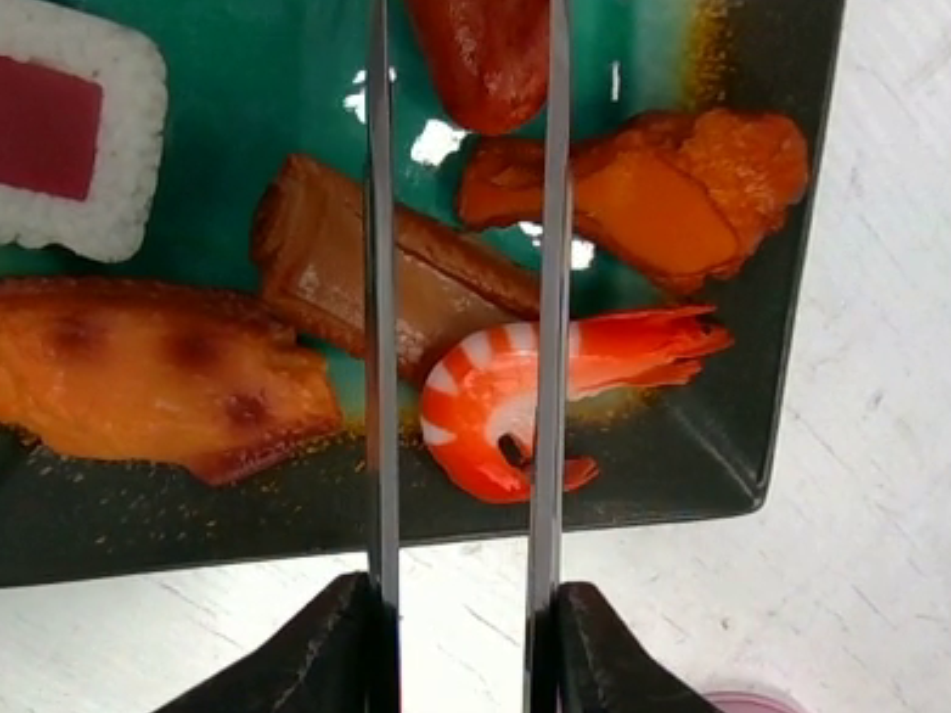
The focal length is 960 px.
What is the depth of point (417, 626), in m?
0.269
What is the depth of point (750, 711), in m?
0.308
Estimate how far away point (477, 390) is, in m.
0.206
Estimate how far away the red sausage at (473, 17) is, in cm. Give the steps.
Actual span ≈ 2.5 cm
Edge pixels: (412, 17), (546, 17)
Apparent span = 546 - 412 = 134 px
Distance from the camera = focal length · actual span / apparent span = 960 · 2.5 / 134 = 17.9 cm
